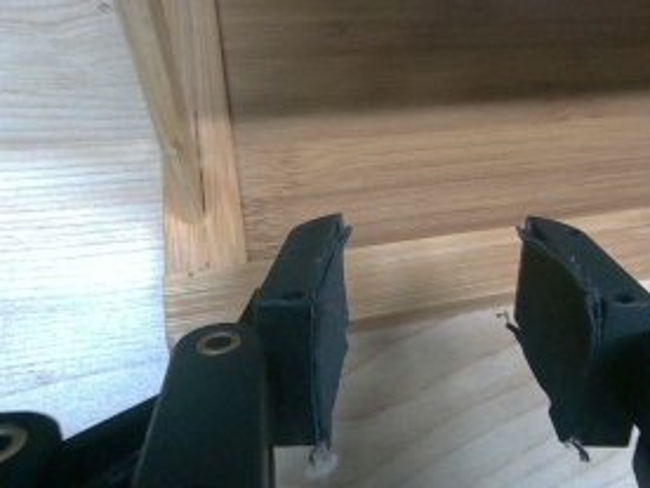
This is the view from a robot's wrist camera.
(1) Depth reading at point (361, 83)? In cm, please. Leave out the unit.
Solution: 18.1
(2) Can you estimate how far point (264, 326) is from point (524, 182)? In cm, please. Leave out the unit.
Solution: 11.5
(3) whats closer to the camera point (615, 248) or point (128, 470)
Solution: point (128, 470)
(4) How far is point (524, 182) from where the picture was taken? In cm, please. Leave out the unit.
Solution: 16.0
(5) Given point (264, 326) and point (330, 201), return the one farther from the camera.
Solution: point (330, 201)
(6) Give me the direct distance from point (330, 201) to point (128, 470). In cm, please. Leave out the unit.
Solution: 9.9
